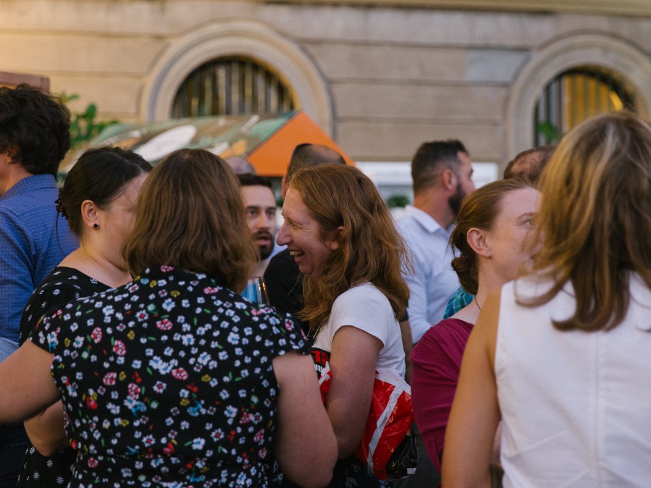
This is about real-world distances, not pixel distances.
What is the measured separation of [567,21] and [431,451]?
1072 centimetres

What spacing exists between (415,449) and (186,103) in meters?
9.17

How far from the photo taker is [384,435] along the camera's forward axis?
249 centimetres

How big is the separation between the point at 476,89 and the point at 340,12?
7.26 ft

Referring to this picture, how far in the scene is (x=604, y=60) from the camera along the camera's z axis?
11884 millimetres

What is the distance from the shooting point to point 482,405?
1841 millimetres

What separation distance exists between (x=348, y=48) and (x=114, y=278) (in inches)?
355

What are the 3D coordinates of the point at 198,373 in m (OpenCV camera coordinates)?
(-0.30, 0.30, 1.87)

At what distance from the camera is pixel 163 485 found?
73.7 inches

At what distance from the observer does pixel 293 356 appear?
1.95 m

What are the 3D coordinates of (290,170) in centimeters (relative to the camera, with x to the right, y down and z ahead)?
(-19, -39, 422)

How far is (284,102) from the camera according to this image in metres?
11.2

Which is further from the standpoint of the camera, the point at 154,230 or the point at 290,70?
the point at 290,70

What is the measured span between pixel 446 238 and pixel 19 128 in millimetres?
2679

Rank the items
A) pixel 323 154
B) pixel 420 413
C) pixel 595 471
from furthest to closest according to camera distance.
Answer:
pixel 323 154 → pixel 420 413 → pixel 595 471

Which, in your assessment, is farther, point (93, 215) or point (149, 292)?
point (93, 215)

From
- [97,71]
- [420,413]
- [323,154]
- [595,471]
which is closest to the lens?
[595,471]

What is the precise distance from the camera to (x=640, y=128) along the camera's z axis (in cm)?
178

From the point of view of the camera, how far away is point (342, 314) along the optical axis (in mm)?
2542

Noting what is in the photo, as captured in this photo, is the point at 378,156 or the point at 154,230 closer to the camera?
the point at 154,230

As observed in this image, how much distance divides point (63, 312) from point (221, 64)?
955 cm

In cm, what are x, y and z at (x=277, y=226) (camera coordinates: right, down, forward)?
(-39, -15, 656)

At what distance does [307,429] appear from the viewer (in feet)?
6.53
